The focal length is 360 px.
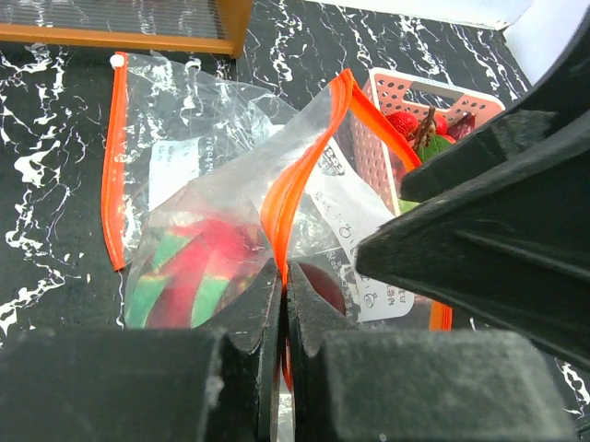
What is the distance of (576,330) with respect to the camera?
9.7cm

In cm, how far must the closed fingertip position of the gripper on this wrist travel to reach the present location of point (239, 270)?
11.2

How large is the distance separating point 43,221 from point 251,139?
0.239 metres

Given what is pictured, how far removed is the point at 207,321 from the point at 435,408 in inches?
2.53

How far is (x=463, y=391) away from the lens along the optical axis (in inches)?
1.18

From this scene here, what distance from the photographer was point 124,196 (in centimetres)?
36.7

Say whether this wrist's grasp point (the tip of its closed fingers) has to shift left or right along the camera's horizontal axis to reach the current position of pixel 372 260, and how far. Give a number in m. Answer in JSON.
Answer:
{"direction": "right", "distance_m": 0.030}

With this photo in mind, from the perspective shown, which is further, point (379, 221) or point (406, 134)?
point (406, 134)

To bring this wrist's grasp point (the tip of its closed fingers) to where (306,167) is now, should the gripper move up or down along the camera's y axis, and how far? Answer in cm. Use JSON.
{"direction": "up", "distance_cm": 4.1}

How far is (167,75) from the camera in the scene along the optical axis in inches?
17.99

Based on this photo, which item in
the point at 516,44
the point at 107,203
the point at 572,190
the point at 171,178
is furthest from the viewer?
the point at 516,44

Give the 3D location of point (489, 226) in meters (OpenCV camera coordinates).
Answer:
(0.057, 0.001, 0.101)

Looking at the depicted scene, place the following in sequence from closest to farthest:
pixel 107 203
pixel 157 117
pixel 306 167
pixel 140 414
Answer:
pixel 140 414 < pixel 306 167 < pixel 107 203 < pixel 157 117

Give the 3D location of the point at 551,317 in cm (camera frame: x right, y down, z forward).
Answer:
(7.4, 2.6, 10.1)

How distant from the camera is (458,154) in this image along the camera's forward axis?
18.5 centimetres

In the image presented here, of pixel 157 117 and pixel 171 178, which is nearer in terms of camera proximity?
pixel 171 178

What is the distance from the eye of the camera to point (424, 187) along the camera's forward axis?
0.197m

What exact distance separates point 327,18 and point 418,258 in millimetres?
623

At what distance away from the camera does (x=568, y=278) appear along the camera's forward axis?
97mm

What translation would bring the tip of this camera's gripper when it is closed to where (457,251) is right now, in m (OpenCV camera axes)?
(0.052, -0.011, -0.042)

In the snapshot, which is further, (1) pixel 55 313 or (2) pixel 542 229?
(1) pixel 55 313

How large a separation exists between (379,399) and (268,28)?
62.0 centimetres

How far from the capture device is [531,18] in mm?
775

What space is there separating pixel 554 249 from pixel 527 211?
12 mm

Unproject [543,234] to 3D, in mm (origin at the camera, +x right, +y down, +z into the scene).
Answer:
(68, 3, 96)

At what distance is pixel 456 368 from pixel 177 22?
0.585 meters

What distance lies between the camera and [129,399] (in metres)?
0.030
